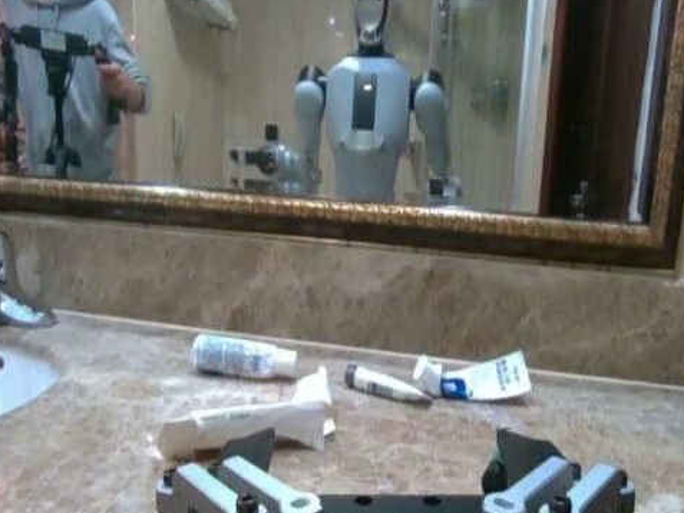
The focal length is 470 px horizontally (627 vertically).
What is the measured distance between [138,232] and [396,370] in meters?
0.467

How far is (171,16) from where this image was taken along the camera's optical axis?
7.651ft

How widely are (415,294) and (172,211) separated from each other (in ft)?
1.334

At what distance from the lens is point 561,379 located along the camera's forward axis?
67.2 centimetres

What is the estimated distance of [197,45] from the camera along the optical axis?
233.3 centimetres

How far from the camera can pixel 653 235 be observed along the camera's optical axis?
64.6 cm

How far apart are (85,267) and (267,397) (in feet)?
1.461

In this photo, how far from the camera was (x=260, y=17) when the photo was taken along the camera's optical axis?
2.262 m

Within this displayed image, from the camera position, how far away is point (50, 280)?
83.8 cm

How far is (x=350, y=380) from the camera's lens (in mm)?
616

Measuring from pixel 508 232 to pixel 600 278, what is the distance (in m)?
0.146

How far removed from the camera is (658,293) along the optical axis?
658mm

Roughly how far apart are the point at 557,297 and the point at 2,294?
2.788 ft

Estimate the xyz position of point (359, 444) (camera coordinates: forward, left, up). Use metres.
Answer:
(0.487, -0.018, -0.150)

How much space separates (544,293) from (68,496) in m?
0.623

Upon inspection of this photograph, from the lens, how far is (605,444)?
50.2 centimetres

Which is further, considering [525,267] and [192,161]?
[192,161]

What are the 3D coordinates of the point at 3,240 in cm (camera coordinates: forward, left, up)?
(76.0, 53.5, 1.8)

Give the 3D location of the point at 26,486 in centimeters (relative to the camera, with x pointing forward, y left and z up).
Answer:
(40.9, 27.5, -15.1)

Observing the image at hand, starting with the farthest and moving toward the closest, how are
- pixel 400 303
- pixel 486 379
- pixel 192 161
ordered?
1. pixel 192 161
2. pixel 400 303
3. pixel 486 379

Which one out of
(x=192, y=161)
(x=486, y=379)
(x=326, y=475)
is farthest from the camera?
(x=192, y=161)

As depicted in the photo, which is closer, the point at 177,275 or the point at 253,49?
the point at 177,275

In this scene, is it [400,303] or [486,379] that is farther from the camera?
[400,303]
